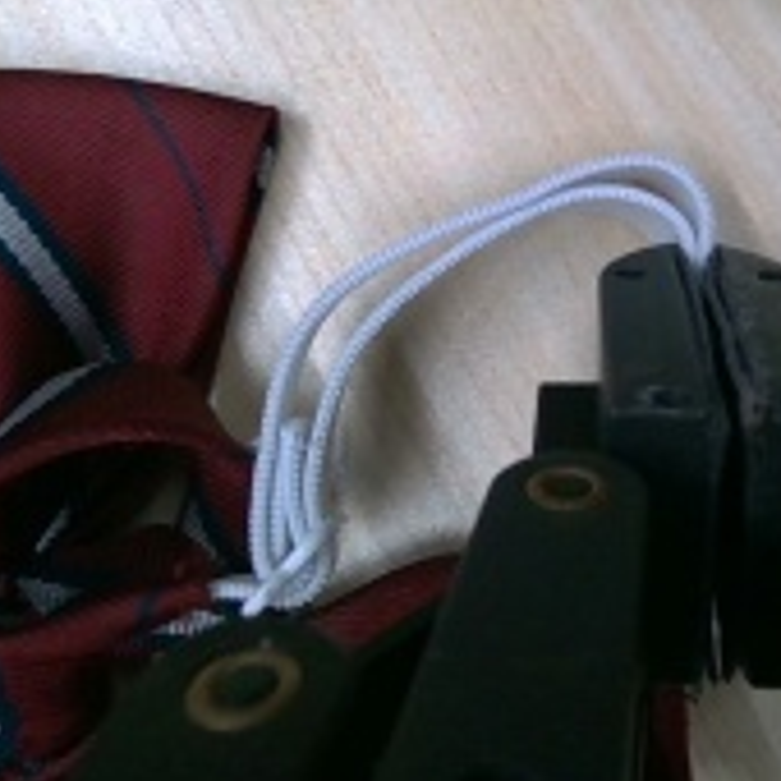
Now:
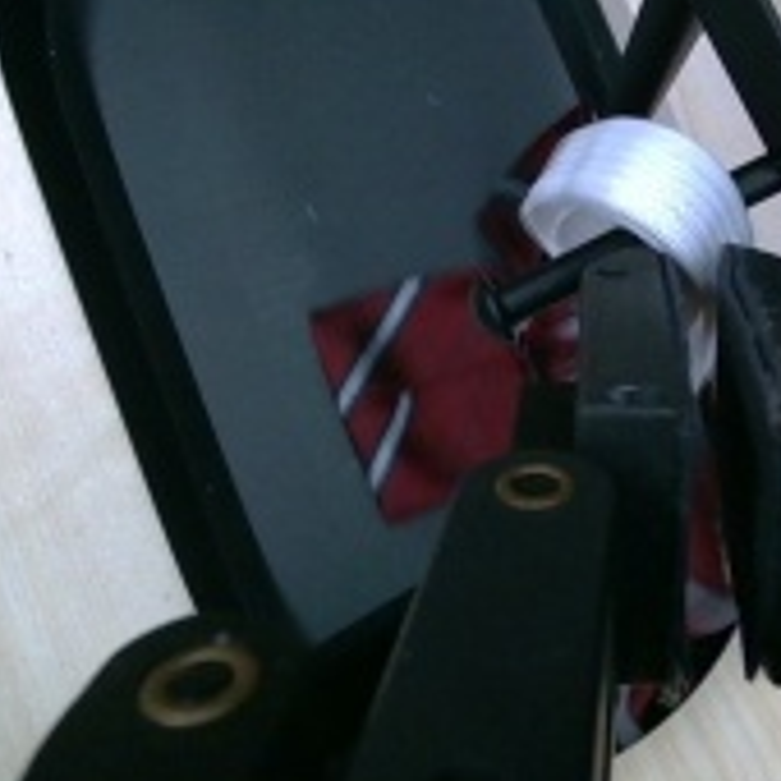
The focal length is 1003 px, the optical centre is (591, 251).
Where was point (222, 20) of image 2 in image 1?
out of view
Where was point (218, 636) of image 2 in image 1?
on the gripper
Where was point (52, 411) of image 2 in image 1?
out of view
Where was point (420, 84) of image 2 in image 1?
out of view
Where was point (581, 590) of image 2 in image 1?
on the gripper
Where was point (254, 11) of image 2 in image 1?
out of view
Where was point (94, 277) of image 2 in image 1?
out of view
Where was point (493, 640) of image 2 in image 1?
on the gripper
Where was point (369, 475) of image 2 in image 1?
out of view
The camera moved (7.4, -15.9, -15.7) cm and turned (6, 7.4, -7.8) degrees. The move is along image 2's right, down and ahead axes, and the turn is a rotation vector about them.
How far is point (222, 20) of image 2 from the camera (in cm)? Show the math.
Same point in image 1: out of view, so can't triangulate
Depth: about 29.2 cm
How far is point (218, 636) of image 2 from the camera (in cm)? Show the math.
Same point in image 1: it moves with the camera, so can't triangulate
Depth: about 5.7 cm
